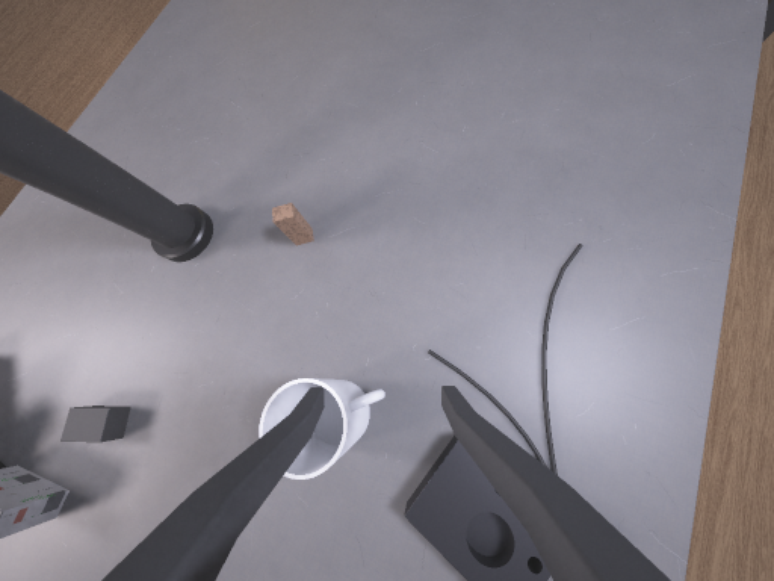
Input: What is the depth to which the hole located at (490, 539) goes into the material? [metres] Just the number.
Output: 0.017
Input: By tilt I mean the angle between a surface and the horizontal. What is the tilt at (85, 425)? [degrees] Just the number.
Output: 0
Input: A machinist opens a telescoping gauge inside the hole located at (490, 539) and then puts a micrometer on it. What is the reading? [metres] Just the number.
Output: 0.042
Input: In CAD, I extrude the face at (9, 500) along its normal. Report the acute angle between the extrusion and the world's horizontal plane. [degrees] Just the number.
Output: 1
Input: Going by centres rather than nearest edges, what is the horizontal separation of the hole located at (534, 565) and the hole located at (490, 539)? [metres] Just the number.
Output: 0.039
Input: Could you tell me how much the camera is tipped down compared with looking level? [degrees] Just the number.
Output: 71
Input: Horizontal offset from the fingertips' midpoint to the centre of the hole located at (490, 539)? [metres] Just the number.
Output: 0.147
